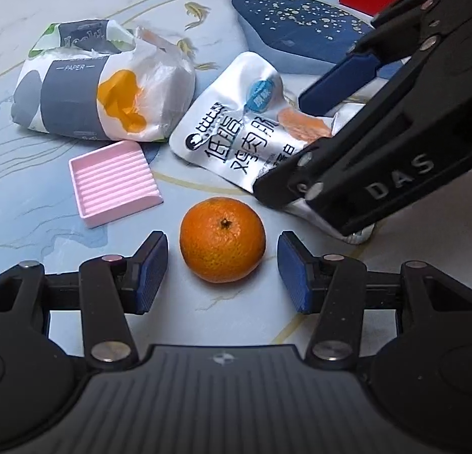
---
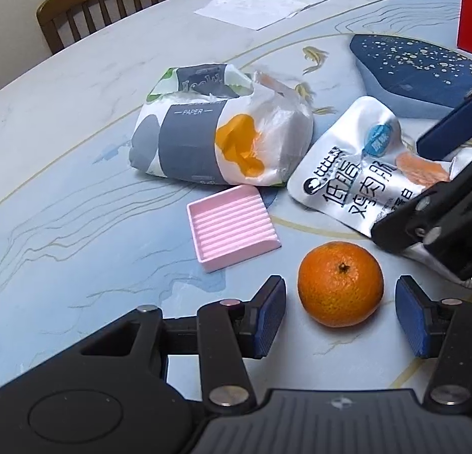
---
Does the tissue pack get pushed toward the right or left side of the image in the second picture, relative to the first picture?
right
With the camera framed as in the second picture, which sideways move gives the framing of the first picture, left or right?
right
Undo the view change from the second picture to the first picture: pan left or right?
left
